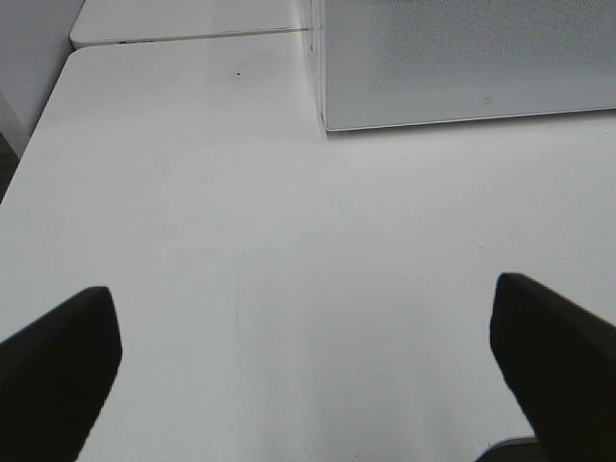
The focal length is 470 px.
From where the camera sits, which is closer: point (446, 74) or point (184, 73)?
point (446, 74)

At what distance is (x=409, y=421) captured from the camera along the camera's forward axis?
0.35m

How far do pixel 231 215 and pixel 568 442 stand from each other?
0.41 metres

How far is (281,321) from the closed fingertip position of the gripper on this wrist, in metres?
0.29

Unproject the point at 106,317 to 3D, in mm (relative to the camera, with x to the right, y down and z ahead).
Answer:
(-48, 26, 115)

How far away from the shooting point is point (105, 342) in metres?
0.11

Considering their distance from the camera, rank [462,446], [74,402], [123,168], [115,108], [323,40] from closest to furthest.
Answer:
[74,402], [462,446], [323,40], [123,168], [115,108]

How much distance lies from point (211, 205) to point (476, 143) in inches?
11.82

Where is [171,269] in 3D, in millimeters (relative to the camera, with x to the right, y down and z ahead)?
(-125, 55, 444)

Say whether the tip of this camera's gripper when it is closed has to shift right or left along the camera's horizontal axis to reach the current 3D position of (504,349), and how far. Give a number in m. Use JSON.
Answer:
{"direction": "right", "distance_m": 0.048}

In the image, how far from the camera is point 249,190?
50.4 cm

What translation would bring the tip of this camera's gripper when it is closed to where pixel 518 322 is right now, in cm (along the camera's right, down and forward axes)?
(4.8, -0.6, -1.2)

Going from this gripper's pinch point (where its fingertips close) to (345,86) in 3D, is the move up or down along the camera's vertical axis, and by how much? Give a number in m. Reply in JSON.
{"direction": "up", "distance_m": 0.159}

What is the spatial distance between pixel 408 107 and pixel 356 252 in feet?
0.60

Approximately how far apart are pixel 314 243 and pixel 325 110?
6.02 inches

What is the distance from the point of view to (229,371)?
1.242 feet

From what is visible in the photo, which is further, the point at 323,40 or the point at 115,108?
the point at 115,108

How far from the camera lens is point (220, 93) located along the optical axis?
61.5 centimetres

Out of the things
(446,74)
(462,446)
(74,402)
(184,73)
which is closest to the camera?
(74,402)

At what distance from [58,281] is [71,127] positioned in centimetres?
22.7

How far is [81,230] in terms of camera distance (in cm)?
47.8

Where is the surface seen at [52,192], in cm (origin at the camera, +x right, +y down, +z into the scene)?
(-27.3, -1.9, 51.5)

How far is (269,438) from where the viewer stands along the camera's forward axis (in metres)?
0.34

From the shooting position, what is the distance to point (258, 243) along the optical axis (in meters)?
0.46

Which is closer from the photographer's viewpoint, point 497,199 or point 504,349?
point 504,349

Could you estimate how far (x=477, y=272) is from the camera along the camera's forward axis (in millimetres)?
426

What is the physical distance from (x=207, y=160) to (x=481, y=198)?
0.975 feet
